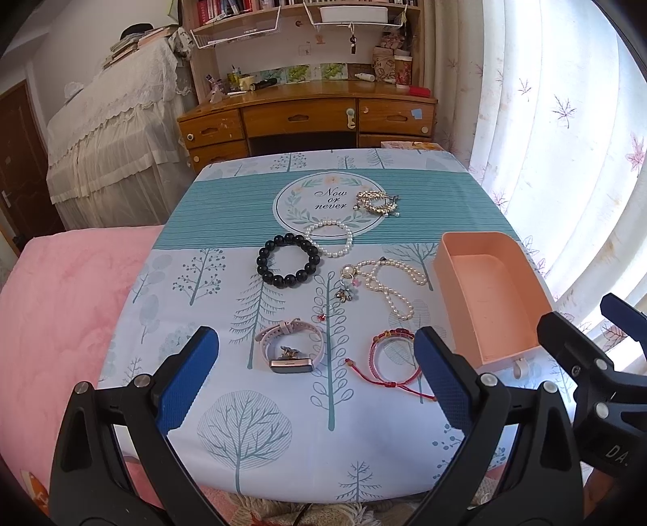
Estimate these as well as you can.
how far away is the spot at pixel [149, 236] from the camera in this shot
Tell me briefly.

Relative to the camera, the spot at pixel [149, 236] sits at a depth of 61.2 centimeters.

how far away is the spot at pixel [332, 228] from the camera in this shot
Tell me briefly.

Relative to the camera, the spot at pixel [332, 228] sits at a depth of 37.9 centimeters.

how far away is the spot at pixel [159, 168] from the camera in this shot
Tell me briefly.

Relative to the camera, the spot at pixel [159, 168] sits at a depth of 100.4 centimeters.

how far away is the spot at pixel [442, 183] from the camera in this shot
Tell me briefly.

Relative to the camera, the spot at pixel [442, 183] sits at a depth of 45.1 centimeters.

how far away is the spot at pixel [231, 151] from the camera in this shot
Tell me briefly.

Relative to the camera, the spot at pixel [231, 151] sits at a depth of 105.2 centimeters.

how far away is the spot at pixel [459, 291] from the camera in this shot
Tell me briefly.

Relative to the camera, the spot at pixel [459, 291] sits at a depth of 23.0 centimeters.

